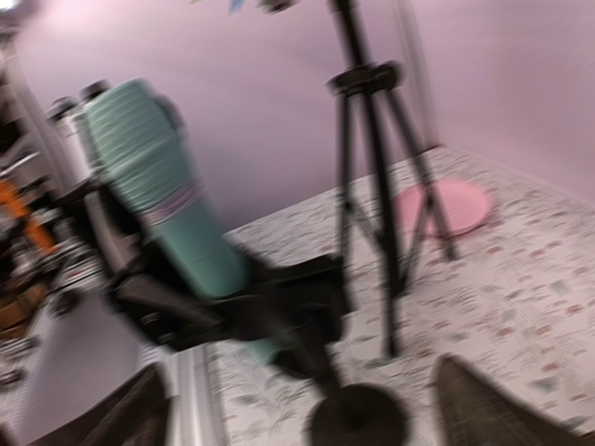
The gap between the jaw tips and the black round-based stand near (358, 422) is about 24.7 centimetres.
